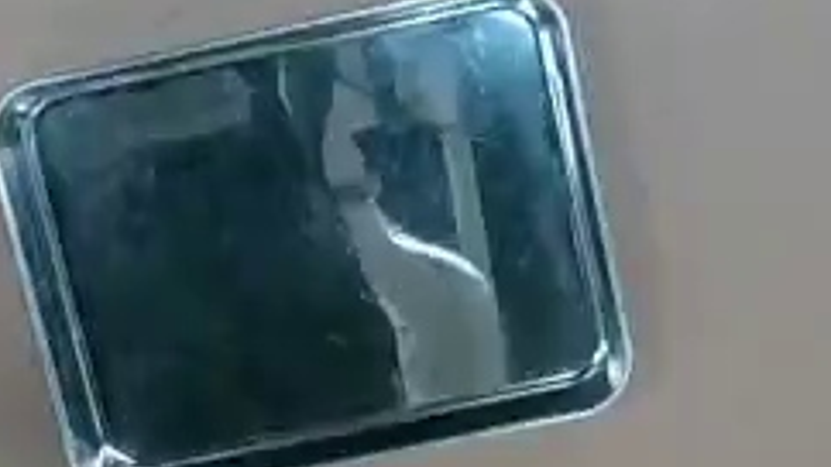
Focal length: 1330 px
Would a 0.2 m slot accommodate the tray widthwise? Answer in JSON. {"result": false}
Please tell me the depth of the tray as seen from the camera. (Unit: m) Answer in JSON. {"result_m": 0.611}
